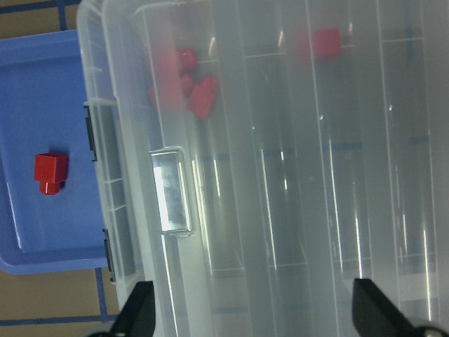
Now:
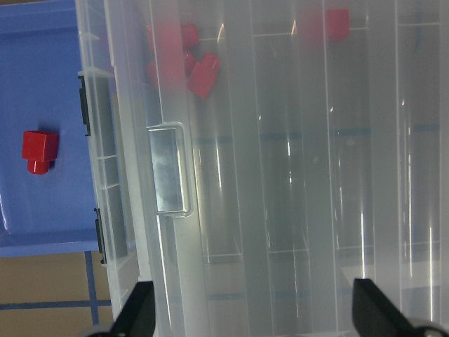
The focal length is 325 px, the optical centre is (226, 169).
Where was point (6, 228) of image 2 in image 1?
[20, 247]
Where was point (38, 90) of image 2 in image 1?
[47, 116]
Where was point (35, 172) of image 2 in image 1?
[47, 193]
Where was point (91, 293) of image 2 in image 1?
[102, 309]
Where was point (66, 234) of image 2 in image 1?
[77, 252]
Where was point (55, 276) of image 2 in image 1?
[67, 292]
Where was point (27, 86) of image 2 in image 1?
[38, 111]
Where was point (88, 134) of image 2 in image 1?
[95, 159]
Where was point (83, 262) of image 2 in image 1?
[93, 278]
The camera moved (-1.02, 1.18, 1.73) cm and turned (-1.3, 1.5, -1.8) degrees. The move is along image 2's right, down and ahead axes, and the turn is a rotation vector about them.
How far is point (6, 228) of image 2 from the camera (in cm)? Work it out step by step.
In image 1: (20, 247)
Lens distortion: small
Without the rotation = (20, 247) rotated by (1.3, -1.5, 1.8) degrees = (7, 234)
Parallax in y = 234 - 228 = 6 px, too small to triangulate
Depth ≈ 47.5 cm
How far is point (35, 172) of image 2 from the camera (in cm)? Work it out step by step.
In image 1: (47, 193)
Lens distortion: small
Without the rotation = (47, 193) rotated by (1.3, -1.5, 1.8) degrees = (35, 180)
Parallax in y = 180 - 172 = 8 px, too small to triangulate
Depth ≈ 44.4 cm
